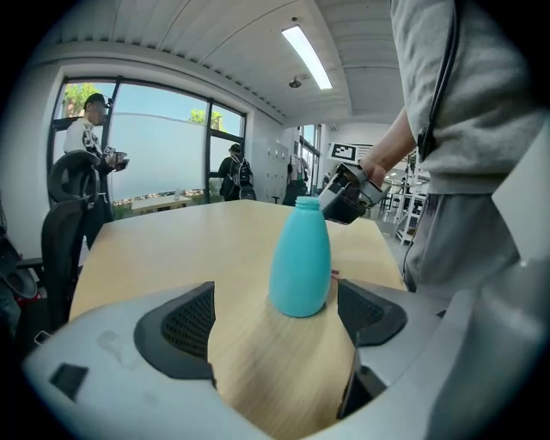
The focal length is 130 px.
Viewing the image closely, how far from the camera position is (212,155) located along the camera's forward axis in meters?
2.341

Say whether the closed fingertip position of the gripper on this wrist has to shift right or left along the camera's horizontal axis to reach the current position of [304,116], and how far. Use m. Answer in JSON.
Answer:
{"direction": "right", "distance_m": 0.741}

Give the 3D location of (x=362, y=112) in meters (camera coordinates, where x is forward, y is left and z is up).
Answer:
(2.213, -2.003, 2.561)

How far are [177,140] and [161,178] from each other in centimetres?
72.0

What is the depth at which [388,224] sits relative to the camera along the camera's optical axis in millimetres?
2630

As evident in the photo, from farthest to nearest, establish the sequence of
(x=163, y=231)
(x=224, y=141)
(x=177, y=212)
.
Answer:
1. (x=224, y=141)
2. (x=177, y=212)
3. (x=163, y=231)

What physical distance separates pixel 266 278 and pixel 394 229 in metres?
3.673

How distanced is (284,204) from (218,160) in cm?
174.0

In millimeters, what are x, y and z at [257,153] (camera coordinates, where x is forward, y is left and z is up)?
(2753, 462, 1523)

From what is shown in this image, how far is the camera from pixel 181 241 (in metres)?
0.313

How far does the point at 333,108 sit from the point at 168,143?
145.35 inches

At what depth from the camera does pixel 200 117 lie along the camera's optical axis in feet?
6.228

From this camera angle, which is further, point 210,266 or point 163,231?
point 163,231

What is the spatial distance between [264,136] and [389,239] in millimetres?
3933

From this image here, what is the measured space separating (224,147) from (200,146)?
54.4cm

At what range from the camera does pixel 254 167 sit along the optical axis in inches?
112.97

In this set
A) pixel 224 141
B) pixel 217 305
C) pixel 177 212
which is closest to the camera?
pixel 217 305

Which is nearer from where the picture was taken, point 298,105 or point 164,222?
point 164,222

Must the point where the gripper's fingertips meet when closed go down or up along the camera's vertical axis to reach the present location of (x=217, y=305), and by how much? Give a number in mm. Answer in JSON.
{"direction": "down", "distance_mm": 68}

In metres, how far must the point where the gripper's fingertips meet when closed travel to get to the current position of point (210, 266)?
0.194

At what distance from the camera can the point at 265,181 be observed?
2796 mm

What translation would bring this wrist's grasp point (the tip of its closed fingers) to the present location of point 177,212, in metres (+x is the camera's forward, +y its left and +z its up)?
(0.480, 0.540, 0.092)

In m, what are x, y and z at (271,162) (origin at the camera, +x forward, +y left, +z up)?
(2.804, 0.128, 1.300)

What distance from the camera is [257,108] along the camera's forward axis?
2.535 metres

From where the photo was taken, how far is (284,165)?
3.201 metres

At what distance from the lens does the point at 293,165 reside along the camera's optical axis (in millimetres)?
3899

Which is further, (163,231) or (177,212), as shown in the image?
(177,212)
